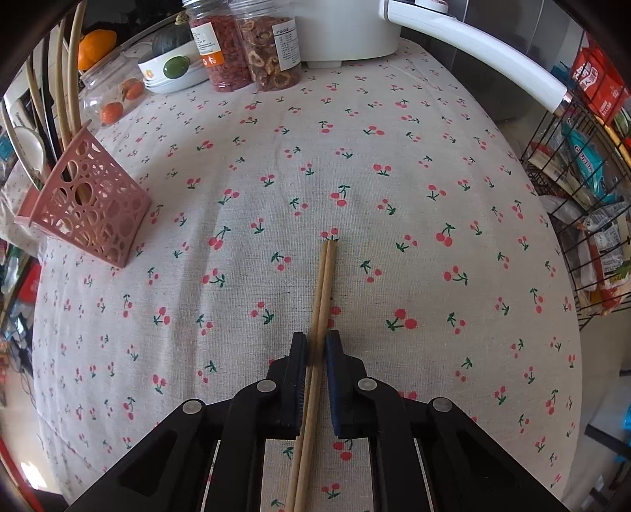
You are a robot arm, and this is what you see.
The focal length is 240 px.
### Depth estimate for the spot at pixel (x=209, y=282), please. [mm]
142 millimeters

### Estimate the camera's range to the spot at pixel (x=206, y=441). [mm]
60 millimeters

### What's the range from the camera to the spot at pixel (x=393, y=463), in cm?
4.6 centimeters

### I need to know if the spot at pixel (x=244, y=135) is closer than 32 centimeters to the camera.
yes

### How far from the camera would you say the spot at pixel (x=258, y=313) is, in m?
0.134 meters

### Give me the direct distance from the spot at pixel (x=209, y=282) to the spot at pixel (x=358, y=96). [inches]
8.7 inches

